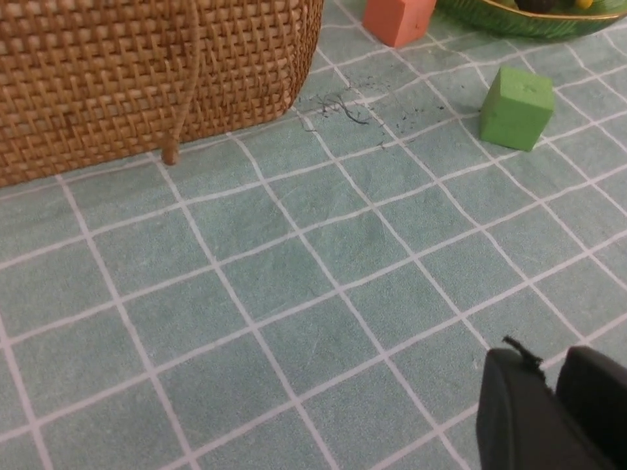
From point 226,261, how far is the basket near 87,66?
109 mm.
What's the 3D distance point 533,308 to point 494,88?
151 mm.
So how far is point 379,307 from point 418,378?
39 mm.
What's the depth to the basket near 87,66?
268 mm.
From where this photo was taken, how far away is point 226,261?
286 mm.
When you look at this picture and think about how far things are from the camera, which would you say is nearer, point 418,378 or point 494,88?
Point 418,378.
Point 103,322 or point 533,308, farther from camera?
Point 533,308.
